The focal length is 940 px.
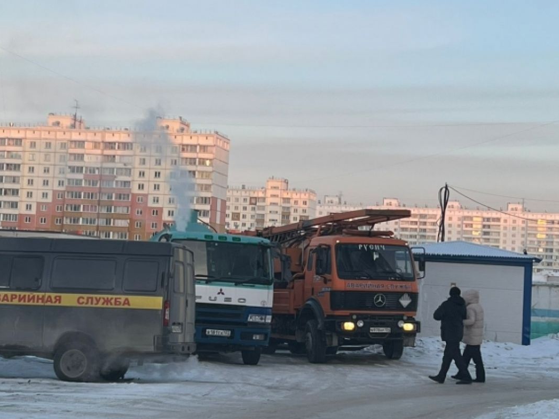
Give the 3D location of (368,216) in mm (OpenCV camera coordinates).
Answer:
(2048, 158, 21579)

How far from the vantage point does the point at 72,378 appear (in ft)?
48.2

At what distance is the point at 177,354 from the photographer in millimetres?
15253

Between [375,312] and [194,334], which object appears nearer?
[194,334]

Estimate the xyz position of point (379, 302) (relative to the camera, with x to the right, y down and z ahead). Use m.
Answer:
(2.21, 2.06, 20.72)

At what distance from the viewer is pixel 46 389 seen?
521 inches

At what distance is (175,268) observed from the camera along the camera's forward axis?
15245 millimetres

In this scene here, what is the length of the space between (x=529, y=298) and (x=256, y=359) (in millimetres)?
11213

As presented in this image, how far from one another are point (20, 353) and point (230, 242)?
18.5ft

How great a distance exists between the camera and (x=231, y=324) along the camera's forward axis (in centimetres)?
1896

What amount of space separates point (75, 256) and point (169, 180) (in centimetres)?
4830

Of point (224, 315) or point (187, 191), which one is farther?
point (187, 191)

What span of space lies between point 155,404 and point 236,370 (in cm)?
566

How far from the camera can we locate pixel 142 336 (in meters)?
14.8

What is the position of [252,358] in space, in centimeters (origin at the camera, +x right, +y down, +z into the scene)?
(-56, 312, 1962)

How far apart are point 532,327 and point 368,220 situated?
12.3 m

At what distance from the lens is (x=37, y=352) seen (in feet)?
48.9

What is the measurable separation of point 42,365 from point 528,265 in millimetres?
15664

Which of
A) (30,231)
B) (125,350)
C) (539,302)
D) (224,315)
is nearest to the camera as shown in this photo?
(125,350)

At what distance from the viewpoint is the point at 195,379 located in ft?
52.3

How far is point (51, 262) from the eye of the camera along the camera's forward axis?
1517cm

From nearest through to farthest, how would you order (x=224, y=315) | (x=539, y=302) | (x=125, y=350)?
(x=125, y=350), (x=224, y=315), (x=539, y=302)
